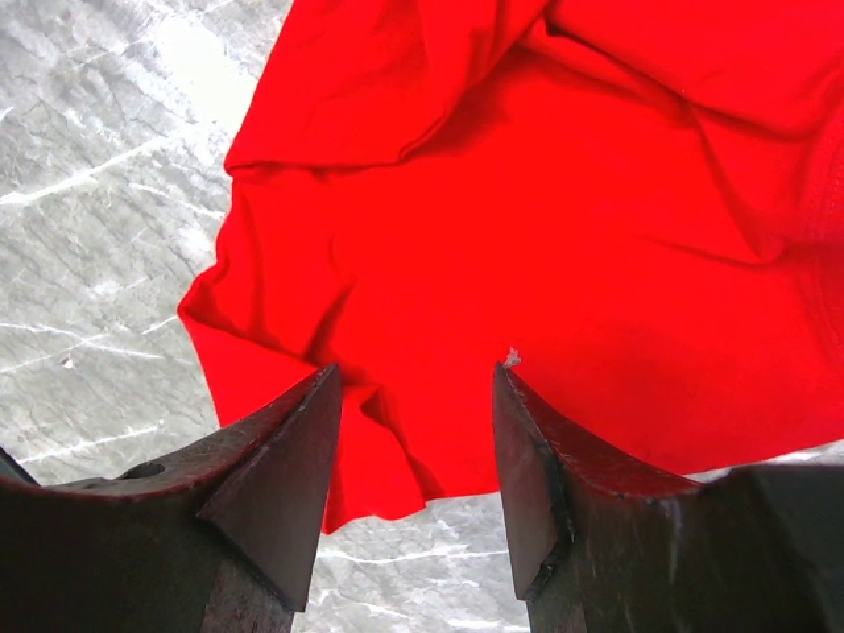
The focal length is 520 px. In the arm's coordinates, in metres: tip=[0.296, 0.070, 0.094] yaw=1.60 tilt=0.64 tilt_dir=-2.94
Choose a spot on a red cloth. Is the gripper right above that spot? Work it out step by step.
Red cloth: pixel (590, 185)
Going straight down, the gripper lands at: (445, 311)
Error right in the image ≈ 0.058 m
Error up in the image ≈ 0.054 m
Image right, in the arm's axes = (cos(yaw), sin(yaw)) = (cos(1.60), sin(1.60)) = (-0.029, 1.000)
Image up, in the arm's axes = (-sin(yaw), cos(yaw)) = (-1.000, -0.029)
Move = error right × image right + error up × image up = 0.058 × (-0.029, 1.000) + 0.054 × (-1.000, -0.029) = (-0.056, 0.056) m
New position = tip + move = (0.296, 0.070) + (-0.056, 0.056) = (0.240, 0.126) m
Distance to move = √((-0.056)² + 0.056²) = 0.079 m
Lined up (within 0.02 m)? 0.079 ≥ 0.02, so no
